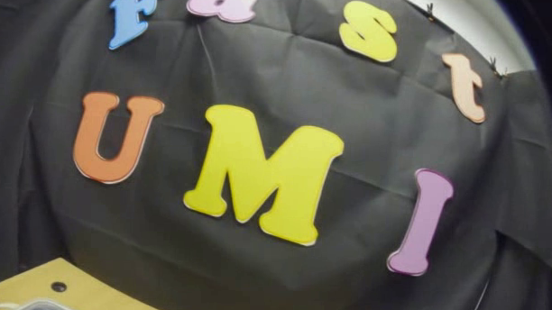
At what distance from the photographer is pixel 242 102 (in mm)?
716

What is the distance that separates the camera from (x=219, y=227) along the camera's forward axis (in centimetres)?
67.1

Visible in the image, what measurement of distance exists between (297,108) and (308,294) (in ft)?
1.744

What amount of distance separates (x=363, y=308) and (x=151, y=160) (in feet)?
2.474

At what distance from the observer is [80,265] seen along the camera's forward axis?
0.725 m

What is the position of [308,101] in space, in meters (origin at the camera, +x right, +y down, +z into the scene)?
(0.085, -0.155, 0.705)

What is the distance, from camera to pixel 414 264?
0.643 metres

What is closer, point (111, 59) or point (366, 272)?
point (366, 272)

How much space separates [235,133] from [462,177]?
2.118 feet

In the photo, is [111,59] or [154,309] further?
[111,59]

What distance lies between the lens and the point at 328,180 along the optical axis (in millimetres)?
679

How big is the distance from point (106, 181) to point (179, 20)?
0.620 meters

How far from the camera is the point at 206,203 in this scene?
680 millimetres

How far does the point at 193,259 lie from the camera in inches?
26.28

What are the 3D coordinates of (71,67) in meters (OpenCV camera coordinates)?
(-0.680, -0.409, 0.777)

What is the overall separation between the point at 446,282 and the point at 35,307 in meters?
1.108

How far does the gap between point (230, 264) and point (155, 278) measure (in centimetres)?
24.8

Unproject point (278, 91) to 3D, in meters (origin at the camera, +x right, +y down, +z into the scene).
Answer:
(0.010, -0.183, 0.705)

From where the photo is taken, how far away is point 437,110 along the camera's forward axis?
729 millimetres

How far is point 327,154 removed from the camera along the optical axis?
684 millimetres
